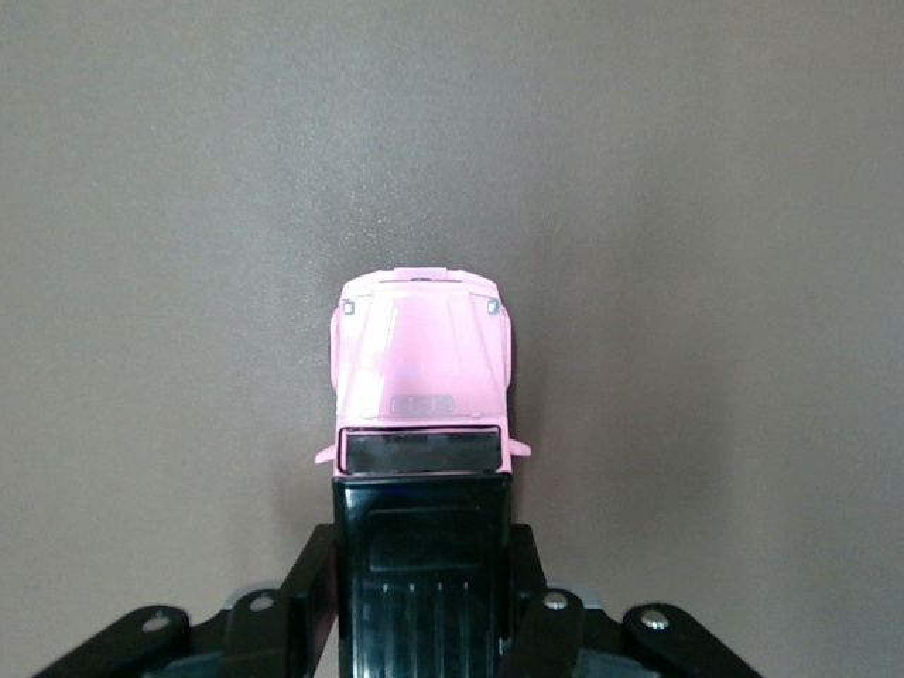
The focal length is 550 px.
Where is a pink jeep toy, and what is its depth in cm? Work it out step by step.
Location: (418, 335)
Edges: (419, 268), (423, 472)
Apparent size = √((423 − 419)² + (472 − 268)²) = 204 px
Physical size ≈ 5.4 cm
Distance from the camera = focal length × physical size / apparent size = 550 × 5.4 / 204 = 14.6 cm
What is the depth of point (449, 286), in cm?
14.7
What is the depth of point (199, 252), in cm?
17.1
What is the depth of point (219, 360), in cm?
17.2
